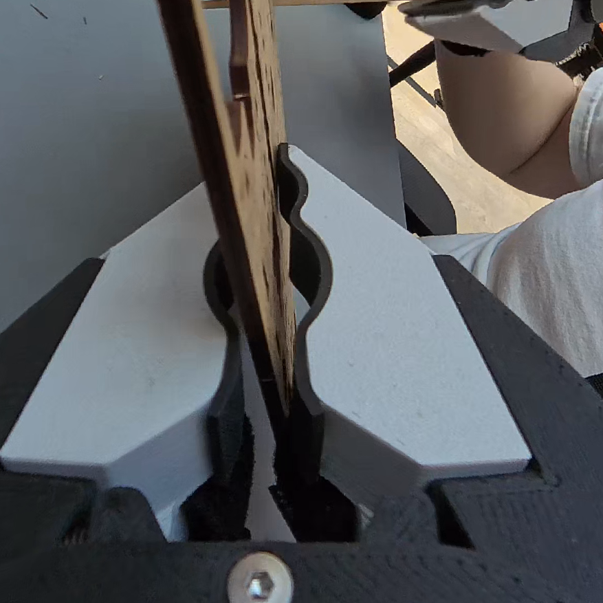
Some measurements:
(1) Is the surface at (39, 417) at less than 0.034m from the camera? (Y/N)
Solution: N
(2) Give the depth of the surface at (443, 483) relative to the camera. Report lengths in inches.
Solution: 3in
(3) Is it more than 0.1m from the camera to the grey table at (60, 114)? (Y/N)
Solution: Y
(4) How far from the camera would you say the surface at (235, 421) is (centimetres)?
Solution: 8cm
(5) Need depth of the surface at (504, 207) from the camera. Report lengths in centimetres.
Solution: 279cm
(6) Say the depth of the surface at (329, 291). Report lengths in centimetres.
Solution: 9cm
